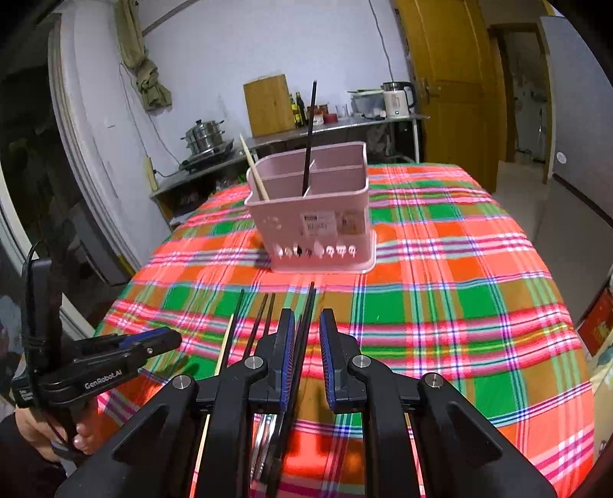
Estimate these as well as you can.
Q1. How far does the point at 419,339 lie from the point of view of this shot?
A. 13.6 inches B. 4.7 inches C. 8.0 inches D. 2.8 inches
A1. C

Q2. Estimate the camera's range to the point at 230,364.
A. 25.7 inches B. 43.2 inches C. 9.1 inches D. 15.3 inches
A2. C

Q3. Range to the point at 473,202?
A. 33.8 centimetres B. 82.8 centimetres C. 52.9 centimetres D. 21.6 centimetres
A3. A

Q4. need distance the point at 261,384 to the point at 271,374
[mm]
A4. 5 millimetres

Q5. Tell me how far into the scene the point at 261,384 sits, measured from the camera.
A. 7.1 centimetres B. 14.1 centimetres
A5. A

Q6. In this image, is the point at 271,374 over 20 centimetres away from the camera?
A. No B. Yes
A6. A

